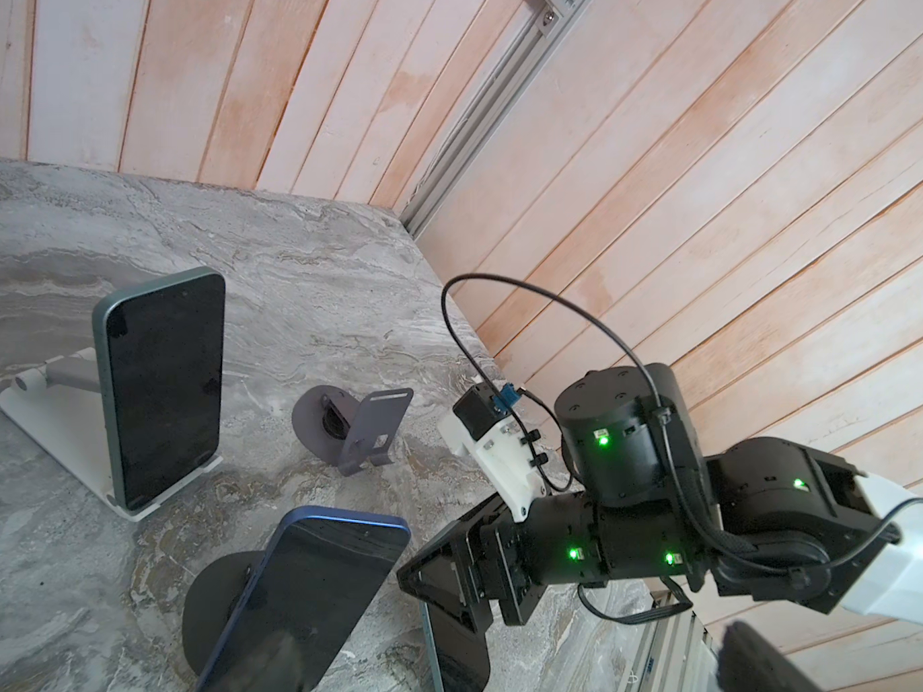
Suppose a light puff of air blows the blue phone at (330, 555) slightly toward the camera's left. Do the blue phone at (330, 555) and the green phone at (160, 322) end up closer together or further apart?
Closer together
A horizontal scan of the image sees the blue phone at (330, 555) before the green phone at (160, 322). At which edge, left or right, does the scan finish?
Left
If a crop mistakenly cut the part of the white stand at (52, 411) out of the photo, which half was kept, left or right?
Right
